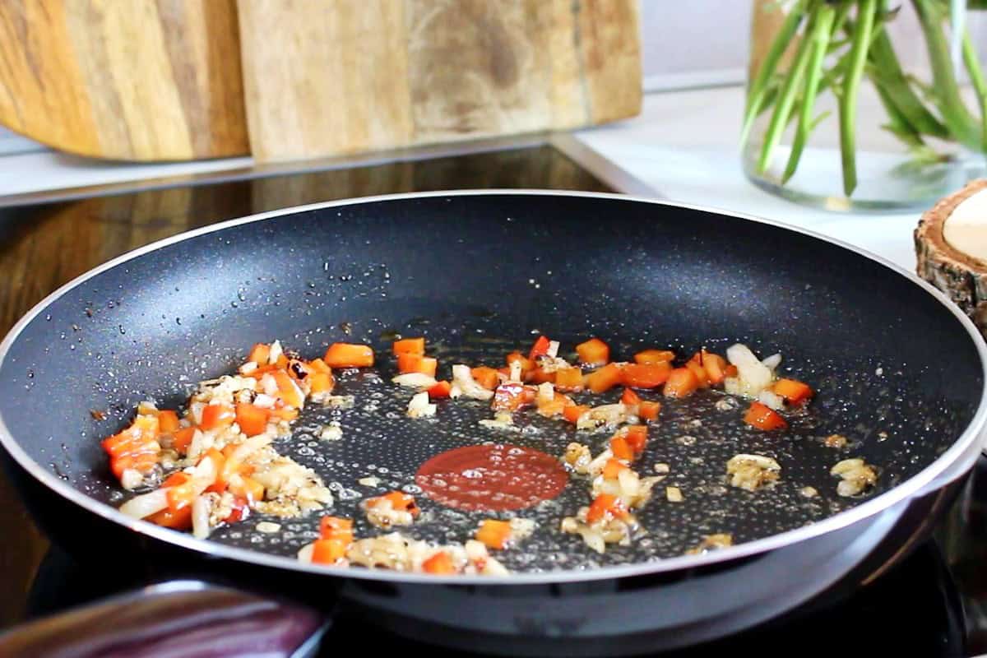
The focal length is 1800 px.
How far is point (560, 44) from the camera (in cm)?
90.7
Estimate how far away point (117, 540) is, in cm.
49.0
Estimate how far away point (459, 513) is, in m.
0.58
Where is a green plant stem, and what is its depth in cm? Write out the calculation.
Location: (785, 102)
Edges: (761, 173), (810, 19)
Size in pixels = sqrt((810 - 761)^2 + (173 - 19)^2) = 162 px
True size: about 7.0 cm
Depth = focal length * true size / size in pixels = 1800 * 7.0 / 162 = 77.8 cm
